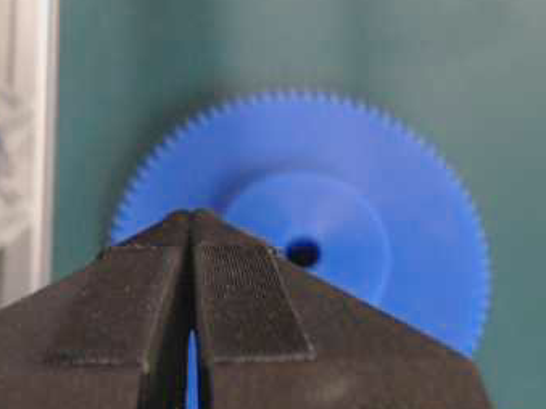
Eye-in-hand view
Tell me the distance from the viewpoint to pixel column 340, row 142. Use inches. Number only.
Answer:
14.7
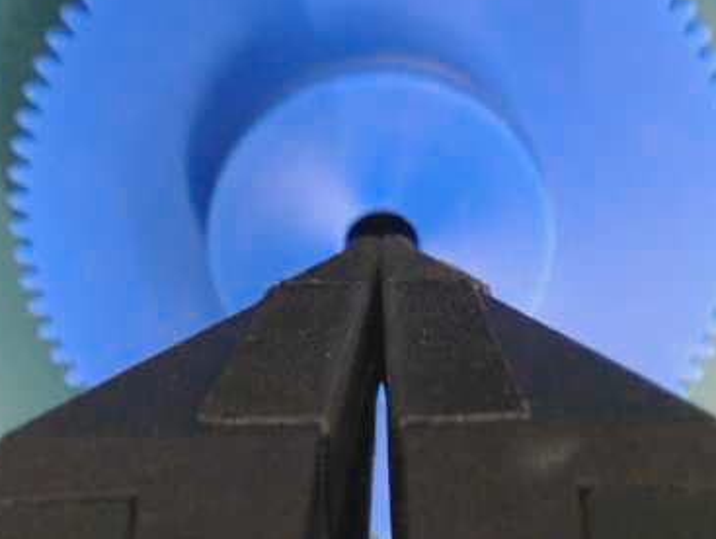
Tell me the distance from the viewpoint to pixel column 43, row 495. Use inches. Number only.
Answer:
3.6
